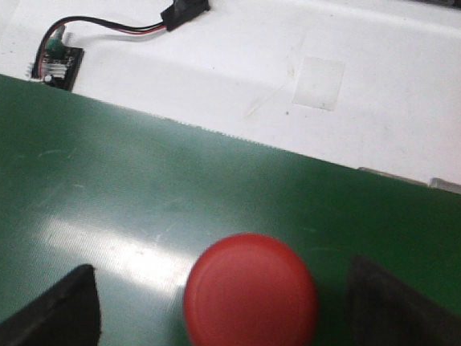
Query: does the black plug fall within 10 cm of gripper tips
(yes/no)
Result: No
